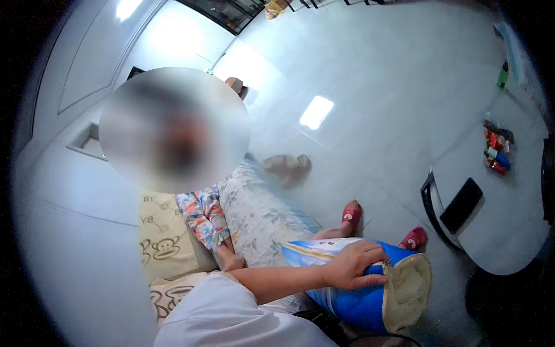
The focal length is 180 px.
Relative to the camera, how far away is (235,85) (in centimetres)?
198.2

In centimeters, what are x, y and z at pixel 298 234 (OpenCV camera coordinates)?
(5.3, 23.7, 73.6)

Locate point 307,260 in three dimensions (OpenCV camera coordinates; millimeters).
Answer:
(53, 194, 393)

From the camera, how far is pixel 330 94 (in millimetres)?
1352

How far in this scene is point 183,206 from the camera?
1.012 meters

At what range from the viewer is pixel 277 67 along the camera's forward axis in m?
2.034

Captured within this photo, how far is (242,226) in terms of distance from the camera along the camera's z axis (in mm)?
866

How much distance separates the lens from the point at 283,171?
1243 mm

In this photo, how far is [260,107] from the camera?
6.189 ft

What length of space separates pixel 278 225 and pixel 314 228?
0.597 ft

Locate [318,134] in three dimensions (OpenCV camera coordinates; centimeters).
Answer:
(23.7, -32.8, 126.0)

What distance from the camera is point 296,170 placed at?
1.207 metres

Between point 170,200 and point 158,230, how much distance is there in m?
0.304

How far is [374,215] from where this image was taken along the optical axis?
2.805ft

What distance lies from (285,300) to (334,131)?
3.474ft

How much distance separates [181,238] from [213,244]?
1.367 feet

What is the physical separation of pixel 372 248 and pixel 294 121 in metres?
1.402
